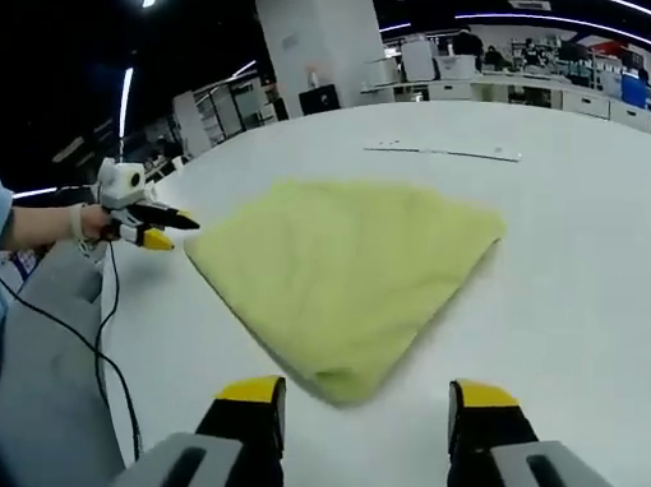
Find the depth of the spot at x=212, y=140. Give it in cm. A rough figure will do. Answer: approx. 580 centimeters
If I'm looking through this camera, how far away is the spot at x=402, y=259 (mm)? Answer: approx. 201 millimeters
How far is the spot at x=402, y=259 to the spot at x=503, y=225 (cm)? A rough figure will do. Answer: approx. 10 centimeters
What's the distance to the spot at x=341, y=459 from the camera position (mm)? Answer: approx. 105 millimeters
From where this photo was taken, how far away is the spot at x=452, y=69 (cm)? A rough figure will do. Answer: approx. 173 centimeters
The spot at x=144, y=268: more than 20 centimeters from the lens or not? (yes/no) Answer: yes
